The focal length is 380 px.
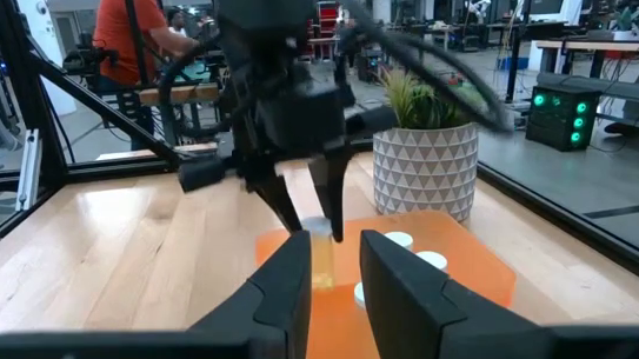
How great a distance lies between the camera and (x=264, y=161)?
0.29 m

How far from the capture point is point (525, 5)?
323.9cm

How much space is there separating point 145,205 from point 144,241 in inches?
4.75

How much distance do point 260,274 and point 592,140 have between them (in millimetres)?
4148

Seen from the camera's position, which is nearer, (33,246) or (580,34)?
(33,246)

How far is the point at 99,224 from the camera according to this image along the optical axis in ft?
1.77

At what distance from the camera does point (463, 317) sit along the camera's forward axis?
0.06m

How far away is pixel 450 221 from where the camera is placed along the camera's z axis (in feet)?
1.19

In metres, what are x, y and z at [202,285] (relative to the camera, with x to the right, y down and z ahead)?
(-0.123, 0.111, 0.396)

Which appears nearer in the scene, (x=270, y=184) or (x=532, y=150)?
(x=270, y=184)

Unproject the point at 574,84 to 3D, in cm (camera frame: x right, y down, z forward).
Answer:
(211.7, -79.1, 323.9)

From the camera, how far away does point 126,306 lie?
1.208ft

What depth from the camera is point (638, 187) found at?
2.51 m

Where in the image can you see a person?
(142, 31)

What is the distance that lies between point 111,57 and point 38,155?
4.857 feet

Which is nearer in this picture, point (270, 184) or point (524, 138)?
point (270, 184)

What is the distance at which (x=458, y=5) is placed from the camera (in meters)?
4.25

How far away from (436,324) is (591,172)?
3.35 metres
